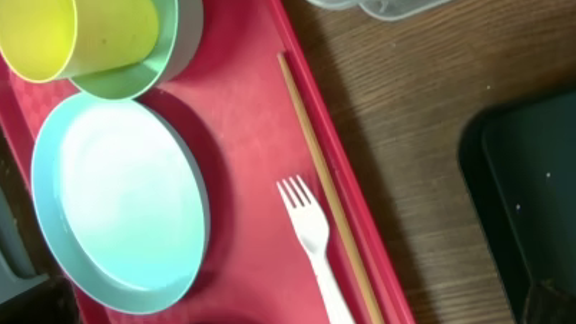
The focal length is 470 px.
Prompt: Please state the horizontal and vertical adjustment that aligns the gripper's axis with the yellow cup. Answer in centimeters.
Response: 12.8 centimetres left, then 1.6 centimetres up

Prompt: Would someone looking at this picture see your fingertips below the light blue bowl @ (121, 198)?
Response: yes

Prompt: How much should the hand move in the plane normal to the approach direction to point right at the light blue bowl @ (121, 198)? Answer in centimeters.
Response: 15.0 centimetres left, then 14.1 centimetres down

